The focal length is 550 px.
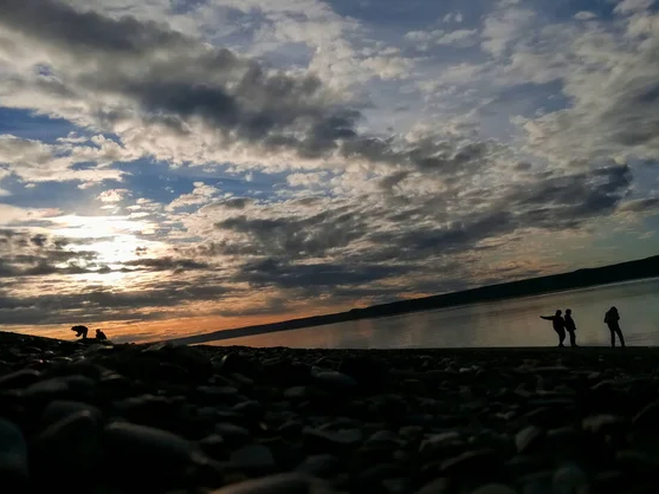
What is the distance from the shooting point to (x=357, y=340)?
174 ft

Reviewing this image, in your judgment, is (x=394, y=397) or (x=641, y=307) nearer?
(x=394, y=397)

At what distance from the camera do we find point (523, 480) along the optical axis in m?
2.97

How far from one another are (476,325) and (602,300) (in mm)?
24174

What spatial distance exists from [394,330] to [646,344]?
4718 centimetres

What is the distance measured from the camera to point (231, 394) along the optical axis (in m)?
4.94

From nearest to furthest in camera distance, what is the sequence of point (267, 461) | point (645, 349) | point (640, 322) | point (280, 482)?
point (280, 482) → point (267, 461) → point (645, 349) → point (640, 322)

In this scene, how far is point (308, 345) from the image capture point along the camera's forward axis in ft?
171

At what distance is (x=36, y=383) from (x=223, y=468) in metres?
1.59

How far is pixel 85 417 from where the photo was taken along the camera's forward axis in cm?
292

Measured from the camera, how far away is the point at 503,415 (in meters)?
4.95

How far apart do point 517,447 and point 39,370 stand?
3921 millimetres

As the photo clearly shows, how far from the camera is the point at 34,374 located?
155 inches

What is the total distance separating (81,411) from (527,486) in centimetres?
242

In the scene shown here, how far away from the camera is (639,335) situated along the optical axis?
25.6m

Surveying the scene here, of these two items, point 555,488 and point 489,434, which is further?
point 489,434

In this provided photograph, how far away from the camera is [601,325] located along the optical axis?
110 ft

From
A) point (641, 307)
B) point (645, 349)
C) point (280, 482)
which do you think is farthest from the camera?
point (641, 307)

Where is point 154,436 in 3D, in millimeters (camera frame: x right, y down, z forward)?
(-958, 1039, 3005)

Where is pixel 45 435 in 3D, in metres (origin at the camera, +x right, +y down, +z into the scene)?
(-1.44, 0.96, 2.79)

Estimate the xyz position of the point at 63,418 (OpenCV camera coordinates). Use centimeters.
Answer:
(-149, 97, 308)

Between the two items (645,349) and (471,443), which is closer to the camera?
(471,443)

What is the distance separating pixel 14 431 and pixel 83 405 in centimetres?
64
